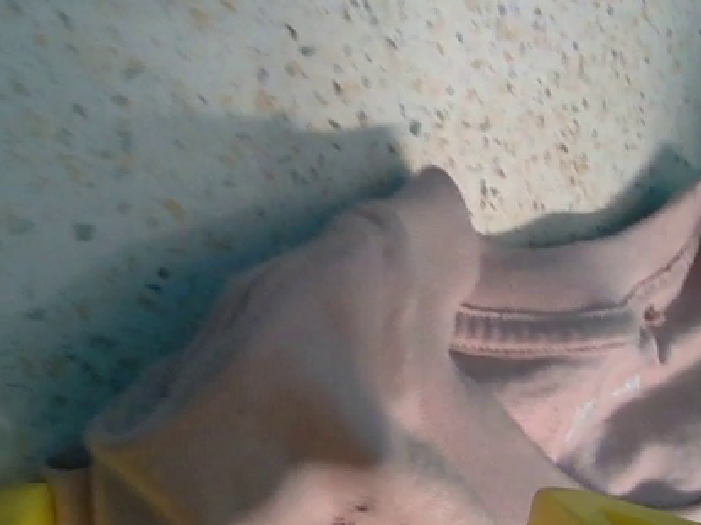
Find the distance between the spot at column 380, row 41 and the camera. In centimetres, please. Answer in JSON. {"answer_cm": 13.1}
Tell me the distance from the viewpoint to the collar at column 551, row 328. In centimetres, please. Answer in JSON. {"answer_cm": 15.0}
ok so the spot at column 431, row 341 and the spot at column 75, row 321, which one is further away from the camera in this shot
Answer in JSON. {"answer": "spot at column 431, row 341"}
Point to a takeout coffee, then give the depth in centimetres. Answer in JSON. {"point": null, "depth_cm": null}
